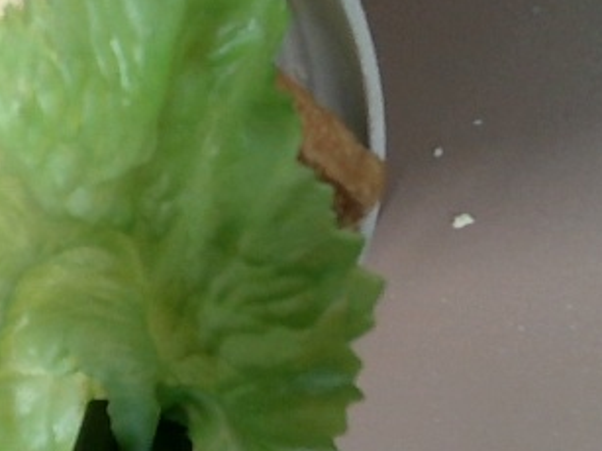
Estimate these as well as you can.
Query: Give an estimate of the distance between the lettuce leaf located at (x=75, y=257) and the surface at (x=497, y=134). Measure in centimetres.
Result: 10.2 centimetres.
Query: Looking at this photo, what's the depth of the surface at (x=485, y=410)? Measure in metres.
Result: 0.239 metres.
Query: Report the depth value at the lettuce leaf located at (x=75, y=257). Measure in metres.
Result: 0.139 metres.
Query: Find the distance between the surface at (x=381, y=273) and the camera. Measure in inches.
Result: 8.2 inches.
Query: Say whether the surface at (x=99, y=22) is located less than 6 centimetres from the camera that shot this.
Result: No.
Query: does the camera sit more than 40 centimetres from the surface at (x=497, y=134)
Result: No.
